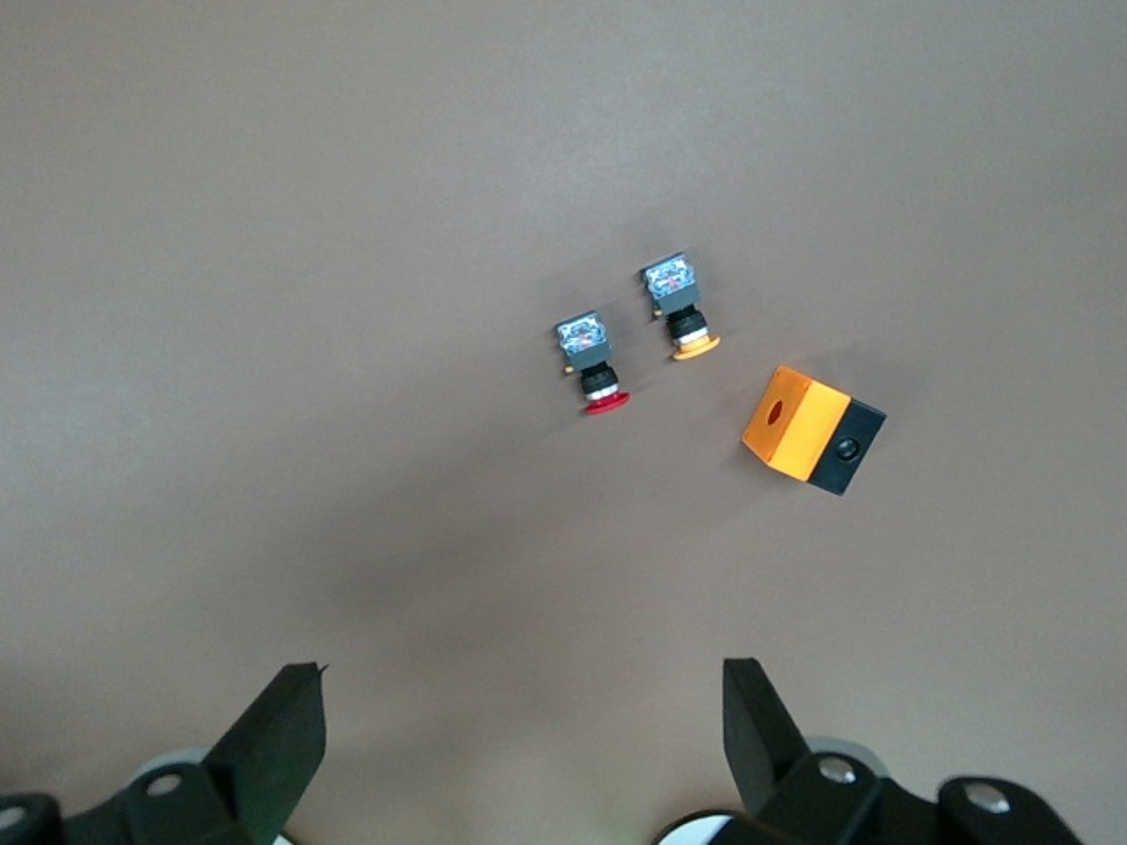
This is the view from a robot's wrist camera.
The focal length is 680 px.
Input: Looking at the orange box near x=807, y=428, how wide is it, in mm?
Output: 91 mm or so.
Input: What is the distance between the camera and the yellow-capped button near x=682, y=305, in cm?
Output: Somewhere near 52.3 cm.
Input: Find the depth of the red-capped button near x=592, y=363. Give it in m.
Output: 0.530 m from the camera.
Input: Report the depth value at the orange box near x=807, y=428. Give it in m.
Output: I'd say 0.502 m.
